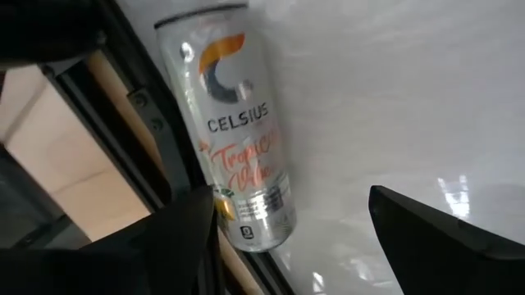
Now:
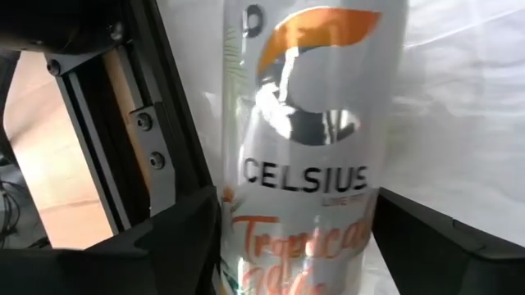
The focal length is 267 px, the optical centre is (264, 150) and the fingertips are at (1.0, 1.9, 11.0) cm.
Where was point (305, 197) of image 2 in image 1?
[244, 128]
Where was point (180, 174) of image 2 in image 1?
[175, 131]
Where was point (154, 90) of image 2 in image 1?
[141, 76]
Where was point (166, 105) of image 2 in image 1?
[152, 85]
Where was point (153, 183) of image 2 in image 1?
[158, 140]
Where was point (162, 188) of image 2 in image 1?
[165, 142]
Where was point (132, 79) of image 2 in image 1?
[120, 71]
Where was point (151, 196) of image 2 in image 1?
[157, 152]
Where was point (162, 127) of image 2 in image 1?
[154, 101]
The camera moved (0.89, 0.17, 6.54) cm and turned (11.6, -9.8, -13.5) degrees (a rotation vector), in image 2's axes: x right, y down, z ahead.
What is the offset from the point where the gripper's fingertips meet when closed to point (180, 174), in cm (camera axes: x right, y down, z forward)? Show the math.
Match in image 1: (175, 131)
Lens distortion: small
Without the rotation = (175, 131) rotated by (-11.6, 9.8, 13.5) degrees = (224, 170)
Disparity in x = 224 - 180 = 44 px
Pixels from centre = 224 - 264 = -40 px
Depth = (focal length * move right - pixels from centre * move ahead) / disparity = (267 * 0.89 - (-40) * 6.54) / 44 = (237.63 - (-261.6)) / 44 = 499.23 / 44 = 11.3 cm
Right of the camera = (x - centre x) * depth / focal length = (180 - 264) * 11.3 / 267 = -3.6 cm
Down from the camera = (y - centre y) * depth / focal length = (174 - 150) * 11.3 / 267 = 1.0 cm
Offset = (right, down, depth) - fingertips = (-3.6, 1.0, 11.3) - (1.0, 1.9, 11.0) = (-4.6, -0.9, 0.3) cm
Would closing now pinch that exact spot? maybe
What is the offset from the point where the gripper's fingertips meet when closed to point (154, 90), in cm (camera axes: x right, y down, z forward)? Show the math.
Match in image 1: (141, 76)
Lens distortion: small
Without the rotation = (141, 76) rotated by (-11.6, 9.8, 13.5) degrees = (209, 115)
Disparity in x = 209 - 154 = 55 px
Pixels from centre = 209 - 264 = -55 px
Depth = (focal length * move right - pixels from centre * move ahead) / disparity = (267 * 0.89 - (-55) * 6.54) / 55 = (237.63 - (-359.7)) / 55 = 597.33 / 55 = 10.9 cm
Right of the camera = (x - centre x) * depth / focal length = (154 - 264) * 10.9 / 267 = -4.5 cm
Down from the camera = (y - centre y) * depth / focal length = (90 - 150) * 10.9 / 267 = -2.4 cm
Offset = (right, down, depth) - fingertips = (-4.5, -2.4, 10.9) - (1.0, 1.9, 11.0) = (-5.5, -4.3, -0.1) cm
Would closing now pinch that exact spot? no
